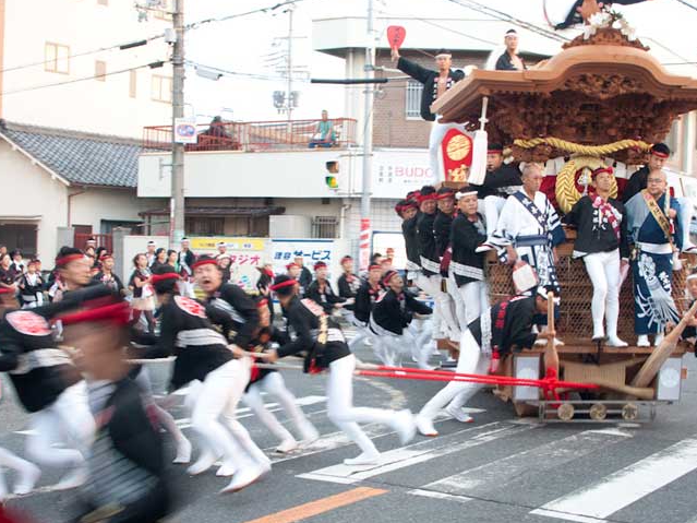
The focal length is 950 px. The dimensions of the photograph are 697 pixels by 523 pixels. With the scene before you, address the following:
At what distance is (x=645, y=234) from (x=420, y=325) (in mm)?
5937

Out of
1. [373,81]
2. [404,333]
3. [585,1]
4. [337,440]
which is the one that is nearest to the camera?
[337,440]

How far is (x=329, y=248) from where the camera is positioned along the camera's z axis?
25342 mm

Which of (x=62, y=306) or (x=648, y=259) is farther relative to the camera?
(x=648, y=259)

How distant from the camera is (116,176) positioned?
1359 inches

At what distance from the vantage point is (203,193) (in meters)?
31.6

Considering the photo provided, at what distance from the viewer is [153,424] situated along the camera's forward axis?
3.44m

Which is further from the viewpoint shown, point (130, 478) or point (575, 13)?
point (575, 13)

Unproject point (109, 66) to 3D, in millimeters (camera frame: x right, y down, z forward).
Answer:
(-10136, -8285, 40441)

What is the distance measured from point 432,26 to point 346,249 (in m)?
8.06

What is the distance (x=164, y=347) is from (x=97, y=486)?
3.86 metres

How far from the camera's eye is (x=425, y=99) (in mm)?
13738

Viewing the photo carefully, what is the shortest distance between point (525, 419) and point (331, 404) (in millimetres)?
3091

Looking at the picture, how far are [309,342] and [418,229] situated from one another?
489 cm

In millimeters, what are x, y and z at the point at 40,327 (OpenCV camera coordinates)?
(-2262, 482, 6988)

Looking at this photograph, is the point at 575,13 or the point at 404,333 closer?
the point at 575,13

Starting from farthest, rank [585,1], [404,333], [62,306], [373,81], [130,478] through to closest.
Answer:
[373,81], [404,333], [585,1], [62,306], [130,478]

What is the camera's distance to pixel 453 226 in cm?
1062

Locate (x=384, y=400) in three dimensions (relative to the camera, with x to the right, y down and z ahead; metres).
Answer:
(0.45, 1.72, 11.73)

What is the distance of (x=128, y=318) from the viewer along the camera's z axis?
3499 mm

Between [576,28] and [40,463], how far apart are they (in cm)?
779

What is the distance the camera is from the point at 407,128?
30194mm

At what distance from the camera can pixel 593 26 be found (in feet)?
32.8
